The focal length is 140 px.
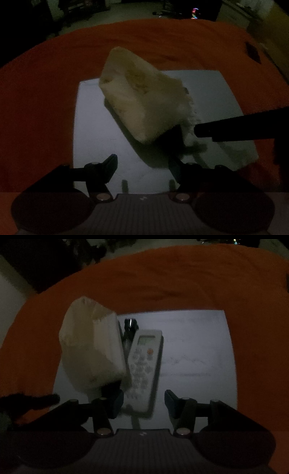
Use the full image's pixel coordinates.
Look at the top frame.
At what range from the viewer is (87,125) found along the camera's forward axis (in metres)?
0.224

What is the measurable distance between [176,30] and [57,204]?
24.11 inches

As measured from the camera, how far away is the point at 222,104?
247mm

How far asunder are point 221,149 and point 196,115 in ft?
0.245

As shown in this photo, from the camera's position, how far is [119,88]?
204 millimetres

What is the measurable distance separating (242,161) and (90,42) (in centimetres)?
56.3

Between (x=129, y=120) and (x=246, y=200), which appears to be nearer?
(x=246, y=200)

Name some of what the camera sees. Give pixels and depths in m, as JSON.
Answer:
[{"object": "bag", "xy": [144, 101], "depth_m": 0.173}]

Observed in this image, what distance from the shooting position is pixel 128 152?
0.671ft

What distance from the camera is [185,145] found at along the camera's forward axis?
0.670 ft

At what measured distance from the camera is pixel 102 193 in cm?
6.2

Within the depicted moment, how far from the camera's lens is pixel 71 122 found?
0.867 ft

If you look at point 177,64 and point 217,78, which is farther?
point 177,64

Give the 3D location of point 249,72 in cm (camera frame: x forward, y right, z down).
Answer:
(36.2, 40.0, -20.2)

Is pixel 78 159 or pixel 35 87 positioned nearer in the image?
pixel 78 159

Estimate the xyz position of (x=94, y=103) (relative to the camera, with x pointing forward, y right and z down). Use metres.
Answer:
(0.243, -0.092, -0.044)

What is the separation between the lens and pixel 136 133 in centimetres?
17.7

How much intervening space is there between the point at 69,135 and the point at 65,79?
0.178m
